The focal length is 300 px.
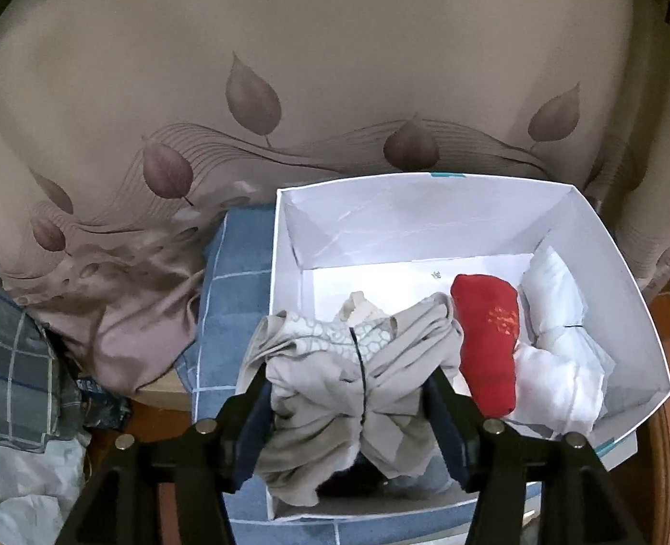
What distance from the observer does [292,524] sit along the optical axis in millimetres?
175

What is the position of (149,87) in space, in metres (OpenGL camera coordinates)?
(-0.174, 0.173, -0.192)

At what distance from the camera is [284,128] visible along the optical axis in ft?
0.862

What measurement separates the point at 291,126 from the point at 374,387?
24.9 cm

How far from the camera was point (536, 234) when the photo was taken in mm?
282

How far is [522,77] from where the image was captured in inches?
7.10

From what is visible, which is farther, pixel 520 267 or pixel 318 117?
pixel 520 267

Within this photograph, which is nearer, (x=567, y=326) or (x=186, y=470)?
(x=186, y=470)

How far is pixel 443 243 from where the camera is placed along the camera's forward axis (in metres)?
0.289

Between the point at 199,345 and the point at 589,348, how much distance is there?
0.385 m

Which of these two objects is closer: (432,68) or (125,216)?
(432,68)

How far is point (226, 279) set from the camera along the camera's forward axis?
1.078ft

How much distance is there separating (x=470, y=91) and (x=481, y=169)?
105 mm

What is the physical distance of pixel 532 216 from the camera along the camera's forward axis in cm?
26.1

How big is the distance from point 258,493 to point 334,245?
24.0 cm

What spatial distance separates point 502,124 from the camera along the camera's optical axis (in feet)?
0.763

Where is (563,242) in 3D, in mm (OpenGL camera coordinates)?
(260, 38, -263)
